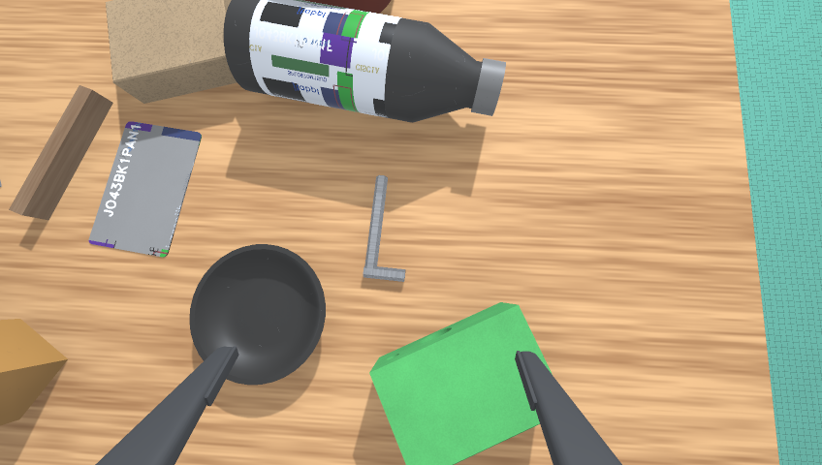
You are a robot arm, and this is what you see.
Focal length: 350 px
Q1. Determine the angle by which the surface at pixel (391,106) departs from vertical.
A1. 14 degrees

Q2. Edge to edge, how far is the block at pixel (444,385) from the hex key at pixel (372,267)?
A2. 3 cm

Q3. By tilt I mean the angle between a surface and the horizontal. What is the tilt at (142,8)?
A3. 0 degrees

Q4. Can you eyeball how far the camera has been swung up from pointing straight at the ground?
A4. 9 degrees

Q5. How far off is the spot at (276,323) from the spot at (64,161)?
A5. 18 cm

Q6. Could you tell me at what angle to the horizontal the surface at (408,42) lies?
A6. 0 degrees

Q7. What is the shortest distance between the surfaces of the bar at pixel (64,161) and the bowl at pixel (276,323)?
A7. 12 cm

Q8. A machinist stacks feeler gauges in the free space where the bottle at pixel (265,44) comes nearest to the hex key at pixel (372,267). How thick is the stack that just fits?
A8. 4 cm

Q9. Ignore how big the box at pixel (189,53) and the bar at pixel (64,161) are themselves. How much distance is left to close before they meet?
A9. 2 cm

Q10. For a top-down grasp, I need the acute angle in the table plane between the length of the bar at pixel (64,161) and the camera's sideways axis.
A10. 69 degrees

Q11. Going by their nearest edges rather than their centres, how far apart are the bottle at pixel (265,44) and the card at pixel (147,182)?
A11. 5 cm

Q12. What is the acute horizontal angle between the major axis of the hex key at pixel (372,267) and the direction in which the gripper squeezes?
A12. 85 degrees

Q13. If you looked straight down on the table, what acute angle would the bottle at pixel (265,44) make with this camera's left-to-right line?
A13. 13 degrees

